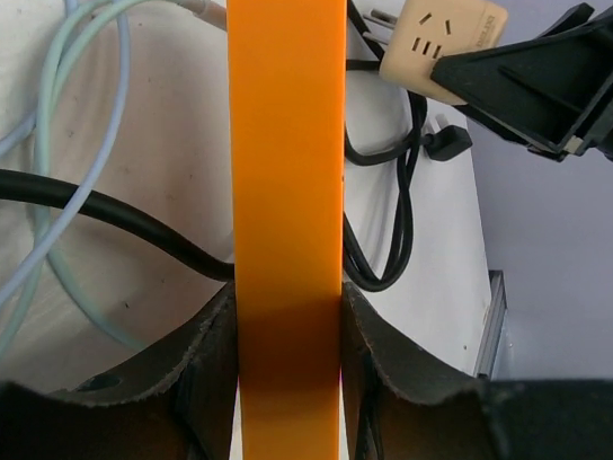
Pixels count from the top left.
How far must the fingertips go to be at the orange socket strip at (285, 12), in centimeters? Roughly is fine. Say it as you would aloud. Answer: Eight centimetres.
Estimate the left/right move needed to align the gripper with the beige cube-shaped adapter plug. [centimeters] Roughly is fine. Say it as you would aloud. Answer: Right: eight centimetres.
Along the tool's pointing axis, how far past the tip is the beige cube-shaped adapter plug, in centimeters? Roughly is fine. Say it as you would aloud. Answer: Sixteen centimetres.
